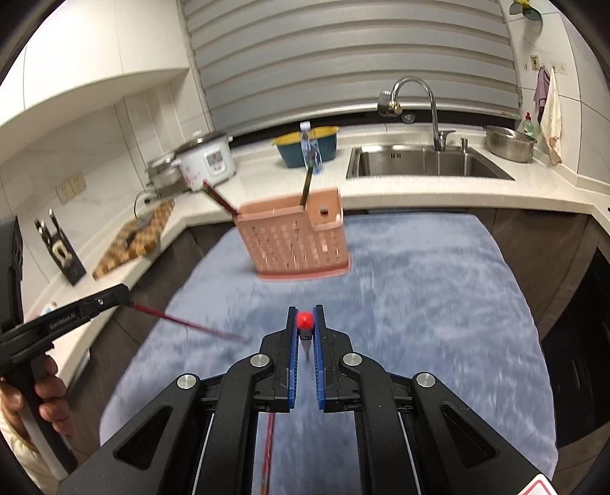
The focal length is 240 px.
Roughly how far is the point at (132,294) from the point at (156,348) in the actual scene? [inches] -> 11.8in.
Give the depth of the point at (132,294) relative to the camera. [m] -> 0.552m.
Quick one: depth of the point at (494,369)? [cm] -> 20.5cm.
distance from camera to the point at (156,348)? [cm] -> 36.6cm.
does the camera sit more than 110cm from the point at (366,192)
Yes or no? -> No.
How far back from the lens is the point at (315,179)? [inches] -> 29.1in.
